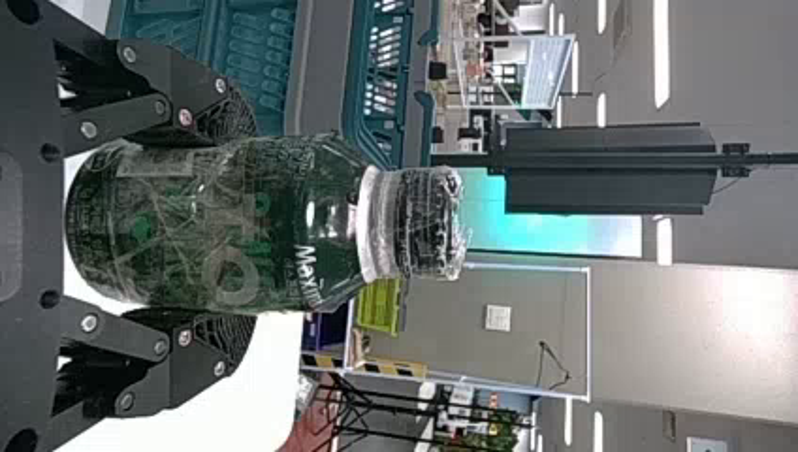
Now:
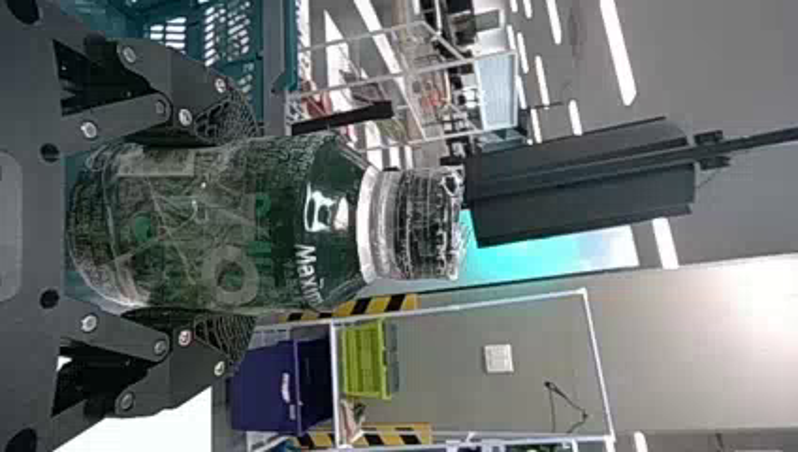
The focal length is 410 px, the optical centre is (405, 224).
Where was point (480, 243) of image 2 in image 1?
[507, 209]
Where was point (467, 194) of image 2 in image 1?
[508, 162]
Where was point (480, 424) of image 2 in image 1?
[472, 371]
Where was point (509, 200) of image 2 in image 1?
[543, 174]
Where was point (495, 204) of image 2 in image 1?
[531, 175]
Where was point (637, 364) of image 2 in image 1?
[621, 342]
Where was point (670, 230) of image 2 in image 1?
[671, 229]
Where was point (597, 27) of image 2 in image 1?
[644, 23]
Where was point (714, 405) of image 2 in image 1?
[680, 388]
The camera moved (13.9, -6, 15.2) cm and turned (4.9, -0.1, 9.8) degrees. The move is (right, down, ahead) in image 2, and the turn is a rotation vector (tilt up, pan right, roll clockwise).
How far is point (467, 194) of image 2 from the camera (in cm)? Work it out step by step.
In image 1: (508, 162)
Lens distortion: small
With the camera's turn undone = (508, 162) rotated by (-4.9, 0.1, -9.8) degrees = (499, 181)
Parallax in x = 499 − 467 = 32 px
Pixels from centre = 499 − 405 = 94 px
Depth = (focal length × move right − pixels from centre × move ahead) / parallax = (410 × 13.9 − 94 × 15.2) / 32 = (5699 − 1428.8) / 32 = 4270.2 / 32 = 133.4 cm
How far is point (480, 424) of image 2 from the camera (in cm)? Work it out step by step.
In image 1: (472, 371)
Lens distortion: small
With the camera's turn undone = (472, 371) rotated by (-4.9, 0.1, -9.8) degrees = (503, 397)
Parallax in y = 397 − 424 = -27 px
Pixels from centre = 397 − 224 = 173 px
Depth = (focal length × move down − pixels from centre × move ahead) / parallax = (410 × (-6) − 173 × 15.2) / (-27) = (-2460 − 2629.6) / (-27) = -5089.6 / (-27) = 188.5 cm
